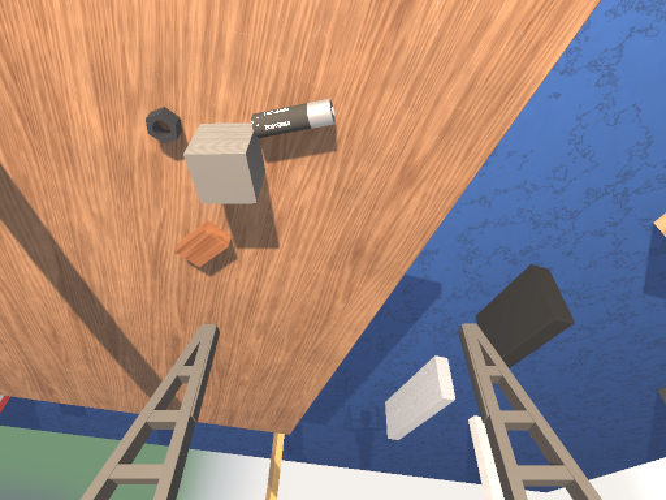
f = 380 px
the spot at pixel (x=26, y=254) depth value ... 48.5 cm.
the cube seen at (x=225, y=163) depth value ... 31.5 cm.
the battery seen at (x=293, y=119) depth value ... 31.9 cm.
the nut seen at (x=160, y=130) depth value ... 34.6 cm.
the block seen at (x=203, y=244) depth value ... 43.5 cm.
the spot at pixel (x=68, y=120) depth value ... 34.8 cm.
